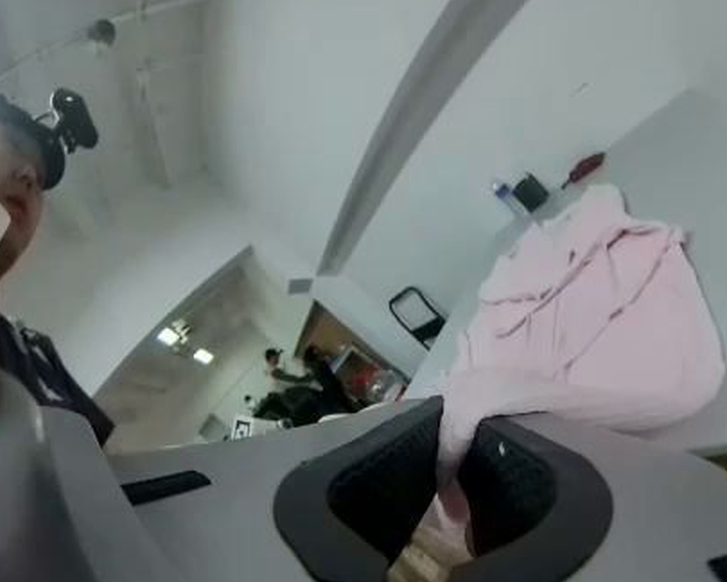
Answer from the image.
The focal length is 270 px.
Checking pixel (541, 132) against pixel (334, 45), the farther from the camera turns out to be pixel (334, 45).
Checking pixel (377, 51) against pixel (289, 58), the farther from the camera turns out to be pixel (289, 58).
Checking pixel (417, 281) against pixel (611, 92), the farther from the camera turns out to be pixel (417, 281).
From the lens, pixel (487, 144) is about 911 mm away.
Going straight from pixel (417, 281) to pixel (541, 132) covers 1242 mm.
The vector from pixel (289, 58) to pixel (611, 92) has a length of 1366 mm.
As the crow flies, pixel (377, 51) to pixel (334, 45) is 224 mm.
